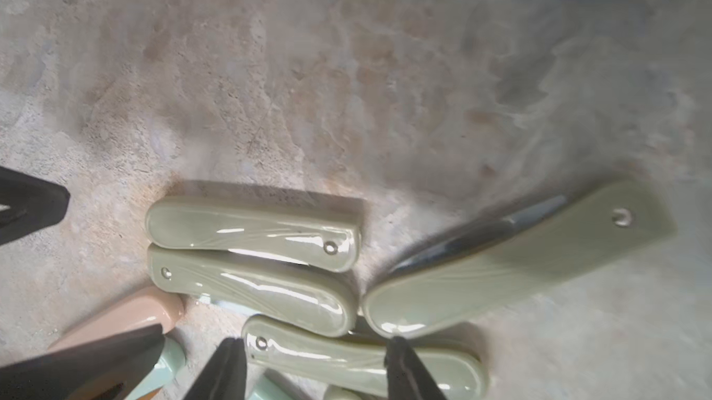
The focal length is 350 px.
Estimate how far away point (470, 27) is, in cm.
12.1
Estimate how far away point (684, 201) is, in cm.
11.0
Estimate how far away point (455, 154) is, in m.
0.13
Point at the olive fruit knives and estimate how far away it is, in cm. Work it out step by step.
Position in the image: (250, 238)
Endpoints: (249, 254), (256, 205)
Size in pixels = √((256 − 249)² + (254 − 205)²) = 49 px
Actual size ≈ 2.2 cm
Depth = focal length × actual size / size in pixels = 350 × 2.2 / 49 = 15.7 cm
